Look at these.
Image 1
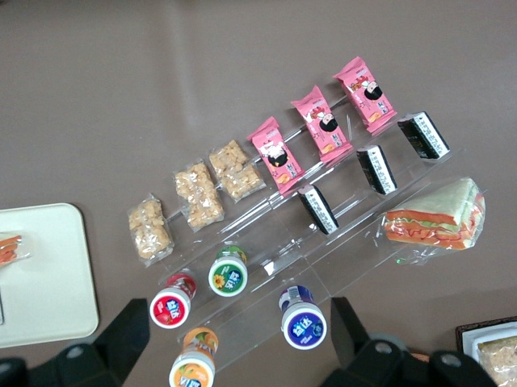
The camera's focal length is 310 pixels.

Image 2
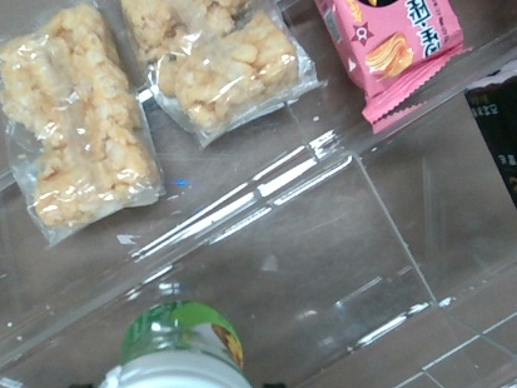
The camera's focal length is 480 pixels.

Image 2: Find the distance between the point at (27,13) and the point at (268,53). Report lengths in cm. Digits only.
14.8
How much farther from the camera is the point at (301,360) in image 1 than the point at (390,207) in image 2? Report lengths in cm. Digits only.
33.2
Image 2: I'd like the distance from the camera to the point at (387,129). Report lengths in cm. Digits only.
29.4
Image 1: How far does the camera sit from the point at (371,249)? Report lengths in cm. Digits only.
61.5
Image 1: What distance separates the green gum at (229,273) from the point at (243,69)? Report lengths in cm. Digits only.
37.4
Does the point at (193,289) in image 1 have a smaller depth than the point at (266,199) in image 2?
No.
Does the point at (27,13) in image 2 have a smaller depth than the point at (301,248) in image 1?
Yes.
